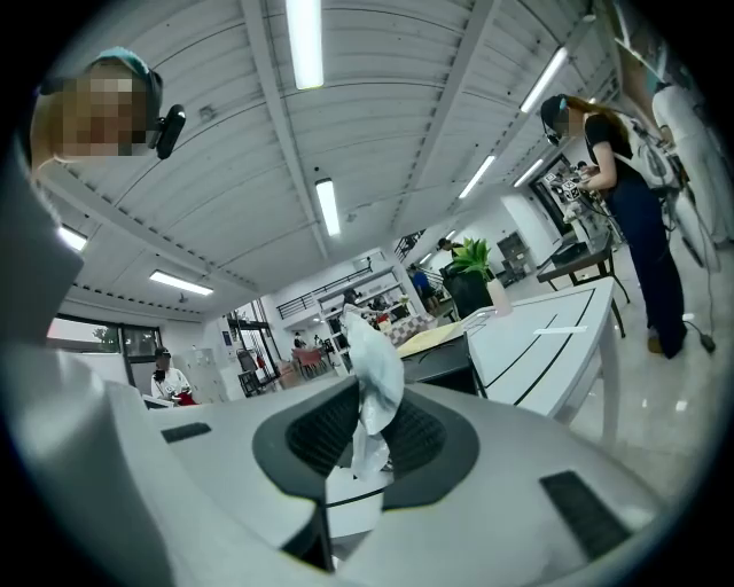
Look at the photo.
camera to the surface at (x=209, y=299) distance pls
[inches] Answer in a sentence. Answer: The z-distance from the camera to the surface at (x=209, y=299) is 131.1in.
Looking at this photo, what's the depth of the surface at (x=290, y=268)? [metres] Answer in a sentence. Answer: The surface at (x=290, y=268) sits 4.098m from the camera.
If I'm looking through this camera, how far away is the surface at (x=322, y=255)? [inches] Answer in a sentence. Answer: In camera coordinates, the surface at (x=322, y=255) has a depth of 161.4in.
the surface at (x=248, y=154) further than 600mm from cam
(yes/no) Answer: yes
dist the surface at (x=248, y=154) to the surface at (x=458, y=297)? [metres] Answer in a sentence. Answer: distance from the surface at (x=248, y=154) to the surface at (x=458, y=297) is roughly 2.923m
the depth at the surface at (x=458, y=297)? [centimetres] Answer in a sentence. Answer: Along the camera's viewing axis, the surface at (x=458, y=297) is 205.3cm out.
